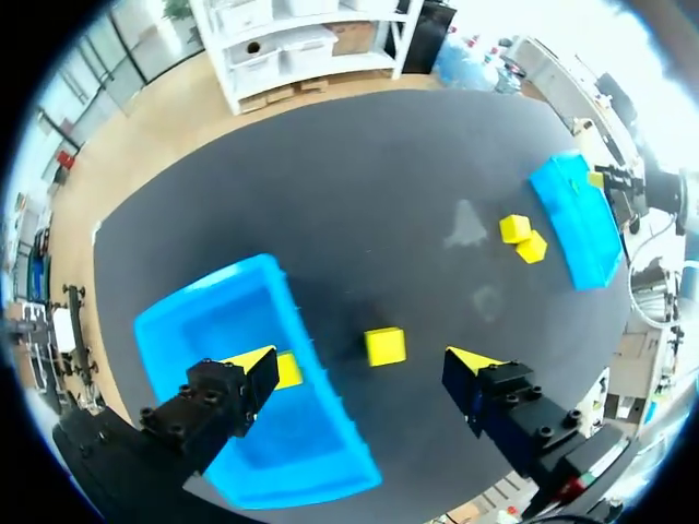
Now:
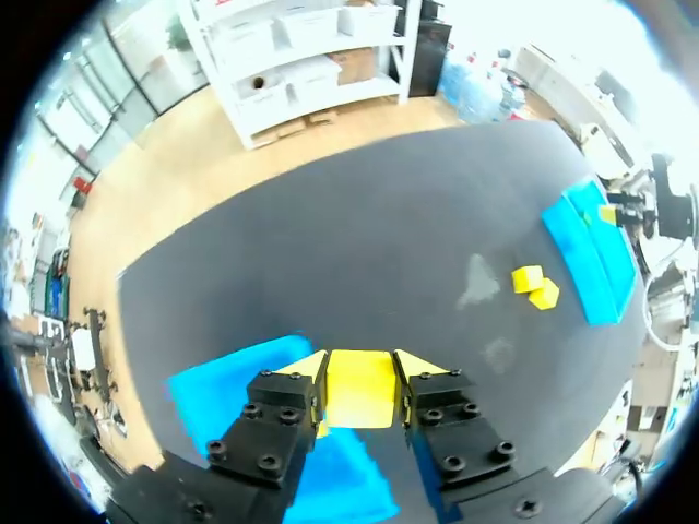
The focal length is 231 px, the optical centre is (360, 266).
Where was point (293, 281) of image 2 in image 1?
[274, 213]
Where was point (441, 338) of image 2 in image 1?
[428, 280]
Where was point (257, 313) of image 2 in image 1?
[234, 247]
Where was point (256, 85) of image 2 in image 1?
[250, 50]
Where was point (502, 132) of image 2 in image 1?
[495, 100]
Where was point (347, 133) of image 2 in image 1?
hidden
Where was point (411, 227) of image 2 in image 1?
[398, 168]
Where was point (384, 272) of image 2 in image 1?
[370, 207]
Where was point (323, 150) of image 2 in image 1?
hidden
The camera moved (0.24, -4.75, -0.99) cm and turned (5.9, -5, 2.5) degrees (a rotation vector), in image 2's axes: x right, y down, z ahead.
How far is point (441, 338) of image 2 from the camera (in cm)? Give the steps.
Same point in image 1: (428, 280)
Lens distortion: too large to triangulate
Depth ≈ 24.6 cm
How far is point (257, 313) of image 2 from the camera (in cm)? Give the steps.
Same point in image 1: (234, 247)
Lens distortion: too large to triangulate
Depth ≈ 25.3 cm
